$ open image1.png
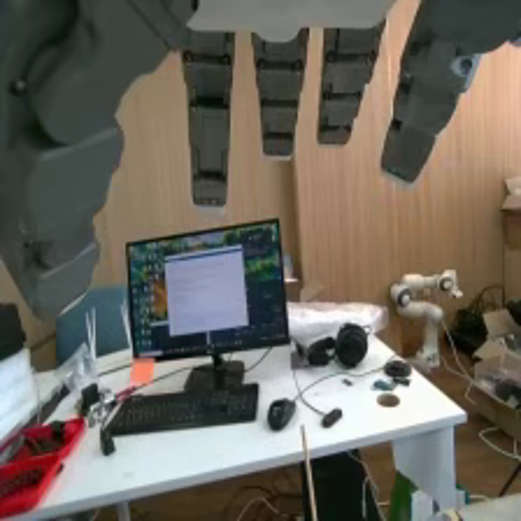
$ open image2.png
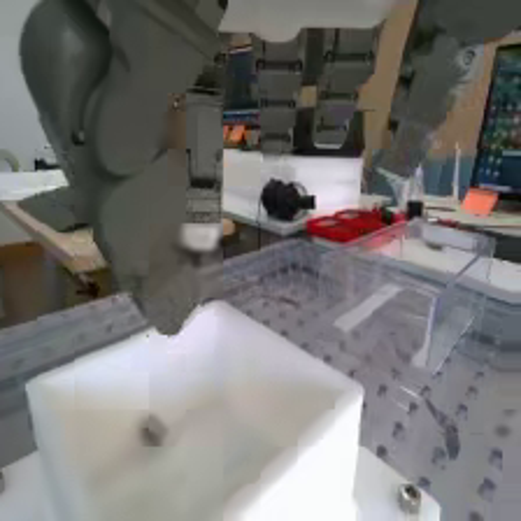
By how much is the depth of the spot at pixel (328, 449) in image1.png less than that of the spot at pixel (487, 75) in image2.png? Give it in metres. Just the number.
1.55
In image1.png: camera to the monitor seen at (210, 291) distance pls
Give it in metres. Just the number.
1.08
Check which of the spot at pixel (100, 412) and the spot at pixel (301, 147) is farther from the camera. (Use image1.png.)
spot at pixel (301, 147)
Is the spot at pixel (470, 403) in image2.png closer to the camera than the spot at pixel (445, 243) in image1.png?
yes
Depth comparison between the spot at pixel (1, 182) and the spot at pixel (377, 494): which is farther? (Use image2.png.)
spot at pixel (1, 182)
